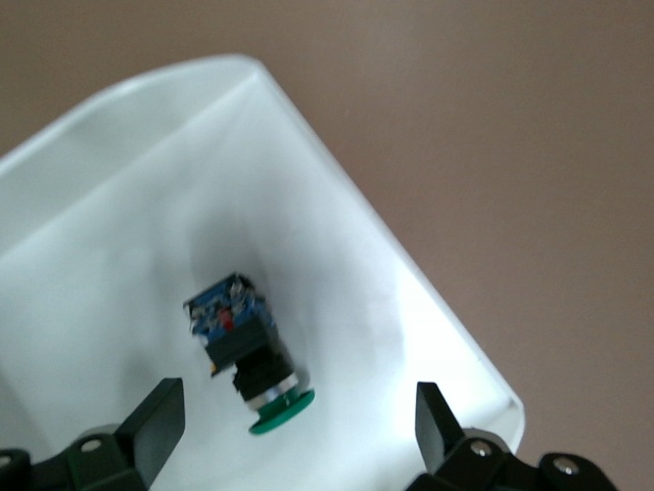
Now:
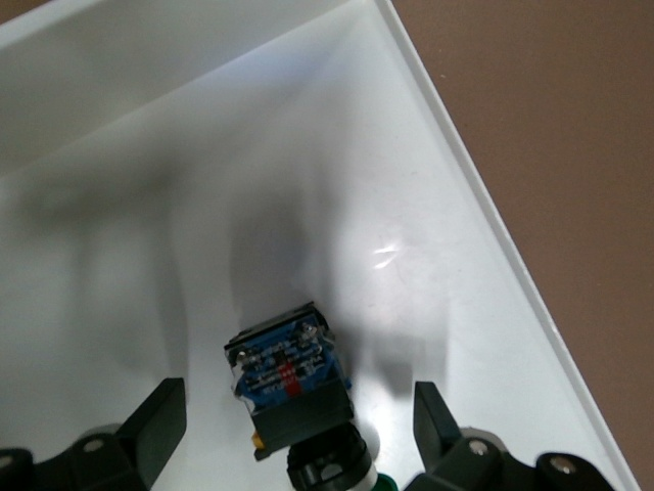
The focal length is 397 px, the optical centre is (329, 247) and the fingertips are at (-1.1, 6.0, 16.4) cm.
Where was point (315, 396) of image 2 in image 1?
[243, 329]
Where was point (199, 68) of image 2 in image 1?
[150, 141]
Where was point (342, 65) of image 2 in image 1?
[246, 124]
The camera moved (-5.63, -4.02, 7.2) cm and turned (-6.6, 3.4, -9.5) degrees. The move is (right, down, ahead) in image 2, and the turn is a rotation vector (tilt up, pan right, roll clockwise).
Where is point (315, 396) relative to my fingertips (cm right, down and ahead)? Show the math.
In image 1: (243, 329)
Lens distortion: small
Corrected for the turn = (243, 329) rotated by (6.6, -3.4, 9.5) degrees = (211, 266)
Disparity in y = 266 - 396 = -130 px
Pixels from centre = 266 - 247 = 19 px
Depth = (focal length * move down - pixels from centre * move ahead) / disparity = (397 * (-4.02) - 19 * 7.2) / (-130) = (-1595.94 - 136.8) / (-130) = -1732.74 / (-130) = 13.3 cm
Right of the camera = (x - centre x) * depth / focal length = (315 - 329) * 13.3 / 397 = -0.5 cm
Down from the camera = (y - centre y) * depth / focal length = (396 - 247) * 13.3 / 397 = 5.0 cm
From the fingertips = (right, down, depth) - fingertips = (-0.5, 5.0, 13.3) - (-1.1, 6.0, 16.4) = (0.6, -1.0, -3.1) cm
Between the fingers? maybe
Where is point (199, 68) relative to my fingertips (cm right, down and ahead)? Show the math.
In image 1: (150, 141)
Lens distortion: small
Corrected for the turn = (150, 141) rotated by (6.6, -3.4, 9.5) degrees = (138, 54)
Disparity in x = 138 - 199 = -61 px
Pixels from centre = 138 - 329 = -191 px
Depth = (focal length * move right - pixels from centre * move ahead) / disparity = (397 * (-5.63) - (-191) * 7.2) / (-61) = (-2235.11 - (-1375.2)) / (-61) = -859.91 / (-61) = 14.1 cm
Right of the camera = (x - centre x) * depth / focal length = (199 - 329) * 14.1 / 397 = -4.6 cm
Down from the camera = (y - centre y) * depth / focal length = (68 - 247) * 14.1 / 397 = -6.4 cm
From the fingertips = (right, down, depth) - fingertips = (-4.6, -6.4, 14.1) - (-1.1, 6.0, 16.4) = (-3.5, -12.4, -2.3) cm
Between the fingers? no
